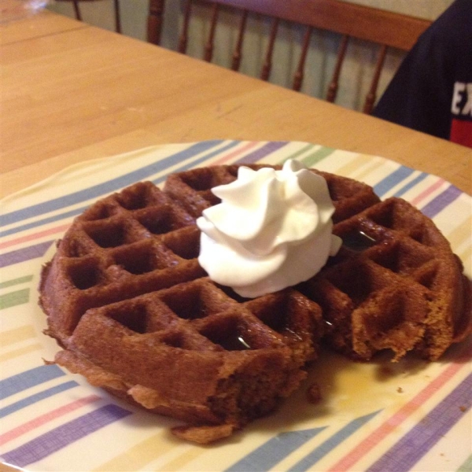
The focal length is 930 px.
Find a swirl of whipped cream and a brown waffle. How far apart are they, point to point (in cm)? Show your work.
Swirl of whipped cream: pixel (267, 229), depth ≈ 38.0 cm
Brown waffle: pixel (219, 332), depth ≈ 37.3 cm
Gap in the image plane ≈ 4.6 cm
Depth gap = 38.0 − 37.3 = 0.7 cm
Distance = √(gap in the image plane² + depth gap²) = √(4.6² + 0.7²) = 4.7 cm
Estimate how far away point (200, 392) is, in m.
0.35
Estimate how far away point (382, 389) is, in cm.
37.6
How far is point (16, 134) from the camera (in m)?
0.55
